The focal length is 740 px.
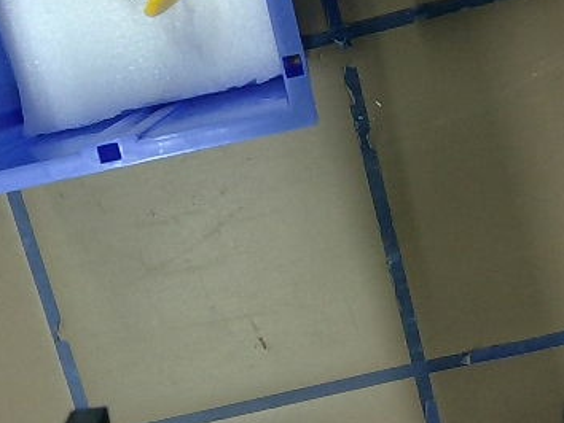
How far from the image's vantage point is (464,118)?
1.582ft

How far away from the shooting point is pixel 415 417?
535 millimetres

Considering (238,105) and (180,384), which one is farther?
(180,384)

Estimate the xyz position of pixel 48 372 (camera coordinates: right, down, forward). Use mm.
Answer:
(-166, 114, 532)

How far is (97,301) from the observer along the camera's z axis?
51.9 centimetres

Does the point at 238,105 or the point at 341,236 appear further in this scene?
the point at 341,236

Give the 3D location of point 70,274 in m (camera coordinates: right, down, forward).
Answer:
(-0.146, 0.043, 0.514)

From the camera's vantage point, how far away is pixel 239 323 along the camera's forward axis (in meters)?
0.52

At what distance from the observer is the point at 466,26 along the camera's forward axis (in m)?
0.47

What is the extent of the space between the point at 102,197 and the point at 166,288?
0.251ft

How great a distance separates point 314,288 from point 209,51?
178mm

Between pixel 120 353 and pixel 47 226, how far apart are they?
4.08 inches

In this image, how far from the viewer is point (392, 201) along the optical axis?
497 millimetres

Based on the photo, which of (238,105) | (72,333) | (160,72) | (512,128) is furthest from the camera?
(72,333)

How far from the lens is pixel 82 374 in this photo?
532 mm

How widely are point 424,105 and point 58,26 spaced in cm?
23.7

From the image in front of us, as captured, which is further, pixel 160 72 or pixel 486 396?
pixel 486 396

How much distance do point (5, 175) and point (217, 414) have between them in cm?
26.1

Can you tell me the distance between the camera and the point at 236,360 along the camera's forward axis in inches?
20.76

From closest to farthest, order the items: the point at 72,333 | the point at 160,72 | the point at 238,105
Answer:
the point at 238,105 < the point at 160,72 < the point at 72,333

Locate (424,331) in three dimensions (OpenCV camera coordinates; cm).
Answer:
(9.8, 8.3, 51.9)

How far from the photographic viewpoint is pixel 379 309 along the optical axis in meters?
0.52

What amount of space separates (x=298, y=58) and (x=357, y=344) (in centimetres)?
25.0
